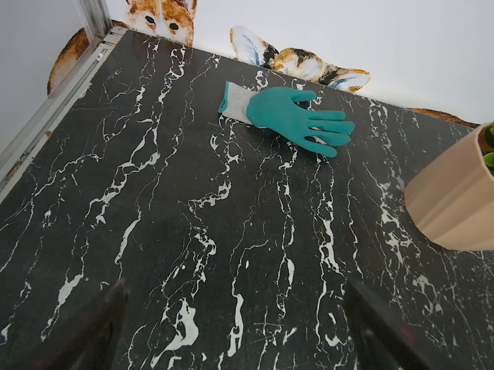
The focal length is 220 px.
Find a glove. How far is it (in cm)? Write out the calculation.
Location: (268, 109)
Edge pixels: (225, 86), (349, 136)
Span in the image = √((349 - 225)² + (136 - 86)²) = 134 px
Real span ≈ 21.7 cm
Distance = focal length · real span / span in the image = 220 · 21.7 / 134 = 35.6 cm
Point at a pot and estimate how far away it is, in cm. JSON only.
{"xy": [460, 207], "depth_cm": 25.8}
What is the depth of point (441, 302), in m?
0.282
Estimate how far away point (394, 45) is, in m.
0.408
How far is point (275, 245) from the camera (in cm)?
28.1
